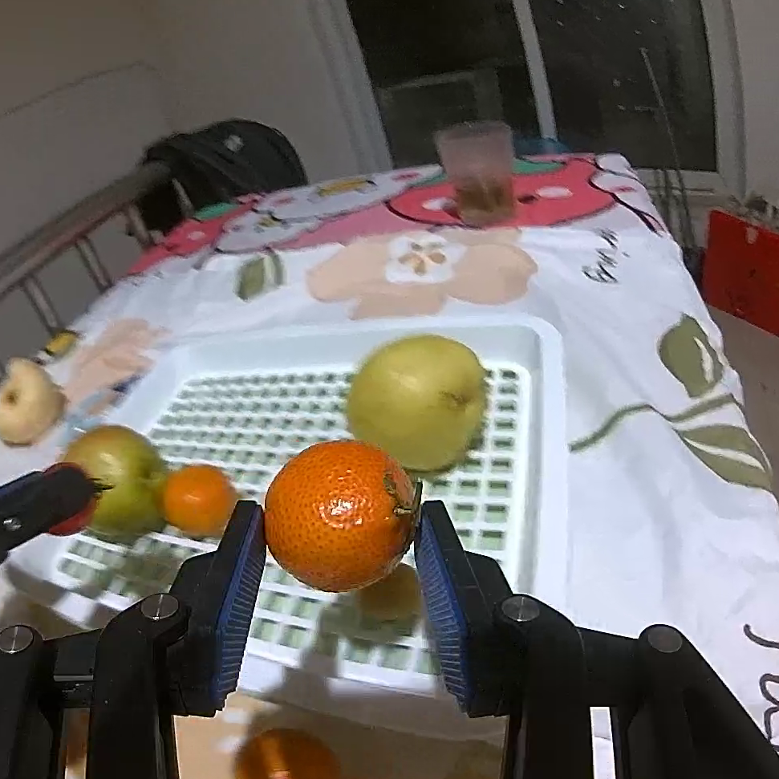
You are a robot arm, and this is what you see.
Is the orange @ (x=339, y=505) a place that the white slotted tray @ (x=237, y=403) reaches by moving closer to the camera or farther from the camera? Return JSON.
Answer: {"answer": "closer"}
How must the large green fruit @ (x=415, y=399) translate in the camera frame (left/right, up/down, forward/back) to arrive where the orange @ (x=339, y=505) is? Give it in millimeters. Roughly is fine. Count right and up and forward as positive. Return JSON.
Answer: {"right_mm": -36, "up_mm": -20, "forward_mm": -116}
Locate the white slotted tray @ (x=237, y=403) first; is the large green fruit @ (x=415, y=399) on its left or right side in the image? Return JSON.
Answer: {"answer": "right"}
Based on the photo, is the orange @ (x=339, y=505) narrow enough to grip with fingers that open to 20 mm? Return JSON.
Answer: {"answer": false}
